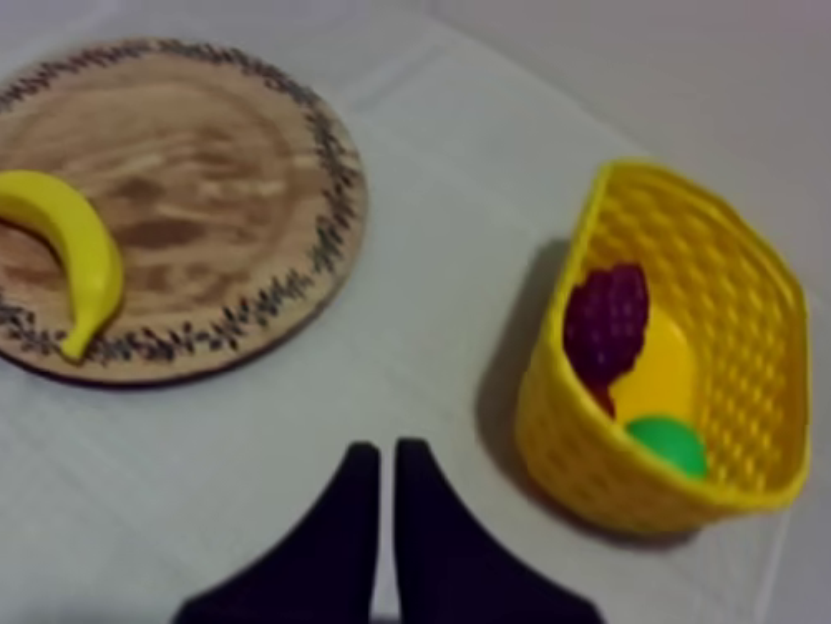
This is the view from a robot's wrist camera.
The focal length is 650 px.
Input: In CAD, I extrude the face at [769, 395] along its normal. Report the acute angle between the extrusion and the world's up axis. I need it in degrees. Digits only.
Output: 74
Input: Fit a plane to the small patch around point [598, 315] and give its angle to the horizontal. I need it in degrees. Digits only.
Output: 23
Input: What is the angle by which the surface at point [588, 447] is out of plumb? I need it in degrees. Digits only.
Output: 9
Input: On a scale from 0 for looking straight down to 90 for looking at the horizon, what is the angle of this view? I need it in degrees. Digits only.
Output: 37
